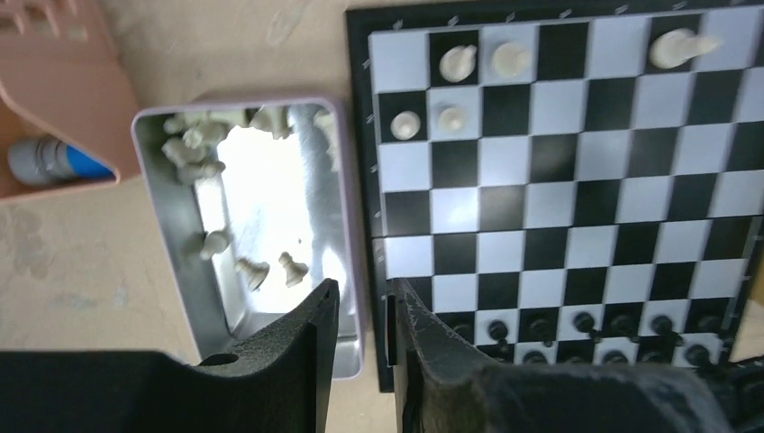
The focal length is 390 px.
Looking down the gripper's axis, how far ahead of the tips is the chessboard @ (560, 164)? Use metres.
0.112 m

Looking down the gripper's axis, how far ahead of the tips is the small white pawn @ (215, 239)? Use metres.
0.095 m

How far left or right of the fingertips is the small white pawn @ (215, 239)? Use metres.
Left by 0.116 m

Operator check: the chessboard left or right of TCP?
Right

